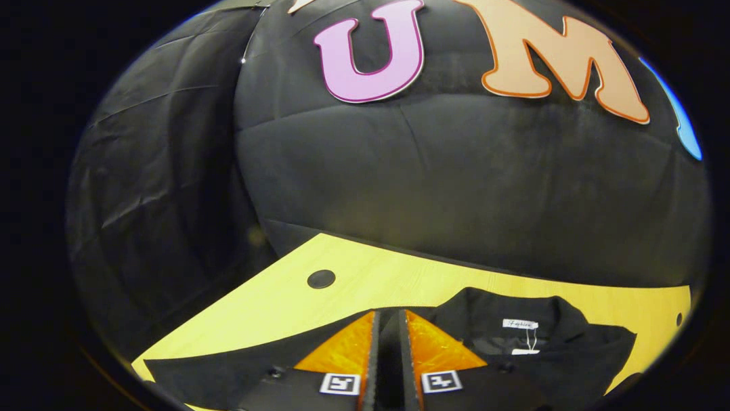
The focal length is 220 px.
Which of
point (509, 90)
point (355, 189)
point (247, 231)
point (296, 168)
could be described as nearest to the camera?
point (509, 90)

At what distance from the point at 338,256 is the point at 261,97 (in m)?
0.568

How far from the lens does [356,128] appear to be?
43.6 cm

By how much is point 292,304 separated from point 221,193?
0.614 meters

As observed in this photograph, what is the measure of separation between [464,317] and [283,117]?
605 millimetres

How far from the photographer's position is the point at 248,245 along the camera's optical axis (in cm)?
72.5

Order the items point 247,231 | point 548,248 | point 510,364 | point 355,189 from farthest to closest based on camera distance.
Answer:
point 247,231 → point 355,189 → point 548,248 → point 510,364

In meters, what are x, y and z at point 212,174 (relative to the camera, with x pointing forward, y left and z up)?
(0.645, 0.534, 0.148)

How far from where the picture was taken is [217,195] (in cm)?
66.8

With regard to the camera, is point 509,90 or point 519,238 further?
point 519,238

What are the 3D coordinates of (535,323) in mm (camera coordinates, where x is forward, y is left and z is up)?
(174, -206, -153)

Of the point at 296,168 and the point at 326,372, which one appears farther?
the point at 296,168

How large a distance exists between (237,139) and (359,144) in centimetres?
51.4

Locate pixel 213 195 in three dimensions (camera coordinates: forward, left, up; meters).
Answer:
(0.657, 0.533, 0.065)

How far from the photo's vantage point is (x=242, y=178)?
71.5 cm

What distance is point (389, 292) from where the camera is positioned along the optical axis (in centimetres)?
29.7

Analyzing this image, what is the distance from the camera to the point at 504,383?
38 mm

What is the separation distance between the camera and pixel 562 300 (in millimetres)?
186

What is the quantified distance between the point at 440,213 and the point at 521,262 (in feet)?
0.618

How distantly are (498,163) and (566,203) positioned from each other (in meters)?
0.142

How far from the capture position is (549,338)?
0.479ft

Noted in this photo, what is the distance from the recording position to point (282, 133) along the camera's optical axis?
0.538 m

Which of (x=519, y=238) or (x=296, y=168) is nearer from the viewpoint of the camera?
(x=519, y=238)
